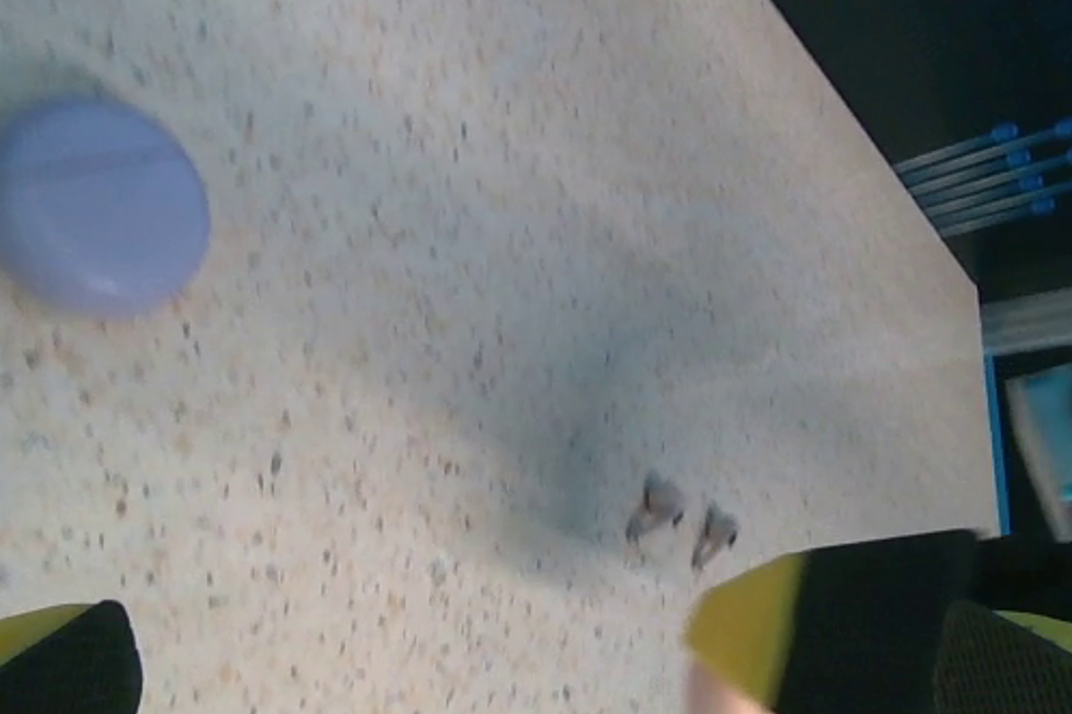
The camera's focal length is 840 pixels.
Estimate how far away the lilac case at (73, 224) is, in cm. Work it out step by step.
Actual size ~ 4.8 cm
Edges: (16, 282), (167, 131)
Size in pixels = sqrt((167 - 16)**2 + (282 - 131)**2) = 214 px
Depth = focal length * actual size / size in pixels = 840 * 4.8 / 214 = 18.8 cm
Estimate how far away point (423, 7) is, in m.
0.299
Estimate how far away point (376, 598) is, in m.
0.238
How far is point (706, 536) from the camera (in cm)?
37.3
